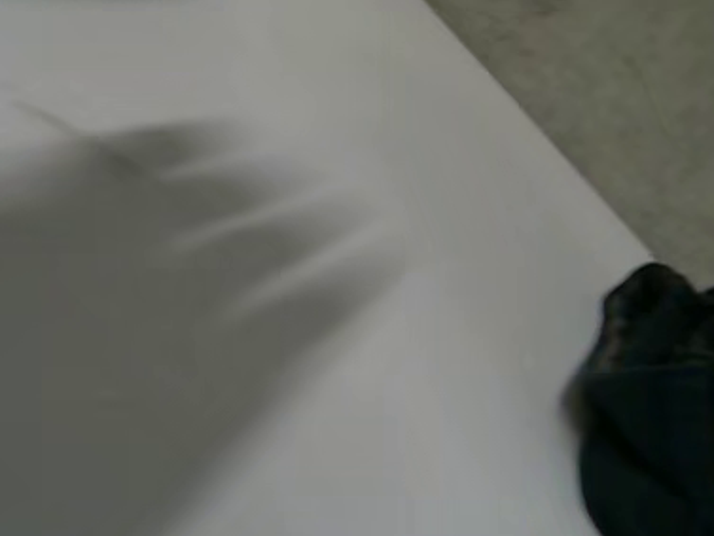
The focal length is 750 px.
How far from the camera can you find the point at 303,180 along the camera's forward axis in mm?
276

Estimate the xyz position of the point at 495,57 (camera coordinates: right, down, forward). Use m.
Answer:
(0.118, -0.182, 0.649)

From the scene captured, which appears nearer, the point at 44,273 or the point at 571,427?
the point at 44,273

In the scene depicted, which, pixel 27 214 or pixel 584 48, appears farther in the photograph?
pixel 584 48

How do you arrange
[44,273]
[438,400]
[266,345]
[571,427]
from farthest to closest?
[571,427], [438,400], [266,345], [44,273]

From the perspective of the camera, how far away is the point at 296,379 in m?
0.21

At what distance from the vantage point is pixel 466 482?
235 mm

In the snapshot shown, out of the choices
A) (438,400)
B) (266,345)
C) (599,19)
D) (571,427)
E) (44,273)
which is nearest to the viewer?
(44,273)

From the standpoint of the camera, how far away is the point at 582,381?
347 millimetres

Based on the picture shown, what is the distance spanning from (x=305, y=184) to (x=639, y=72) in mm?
432

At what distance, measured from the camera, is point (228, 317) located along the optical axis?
0.658 ft

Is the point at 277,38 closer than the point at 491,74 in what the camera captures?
Yes

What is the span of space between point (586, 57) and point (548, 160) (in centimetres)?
10.2

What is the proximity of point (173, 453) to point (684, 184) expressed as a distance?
558 mm

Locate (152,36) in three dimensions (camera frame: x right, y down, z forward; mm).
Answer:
(-74, -84, 261)

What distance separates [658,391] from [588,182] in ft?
1.32

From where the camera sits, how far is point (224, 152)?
0.818 ft

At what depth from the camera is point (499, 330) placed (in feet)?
1.04

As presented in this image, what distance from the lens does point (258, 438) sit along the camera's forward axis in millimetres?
183

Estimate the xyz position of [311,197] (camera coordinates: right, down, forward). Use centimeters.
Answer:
(-1.7, -2.6, 27.2)

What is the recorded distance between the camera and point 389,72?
0.43m

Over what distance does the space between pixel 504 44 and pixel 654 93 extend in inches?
4.95

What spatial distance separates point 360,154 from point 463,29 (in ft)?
1.22
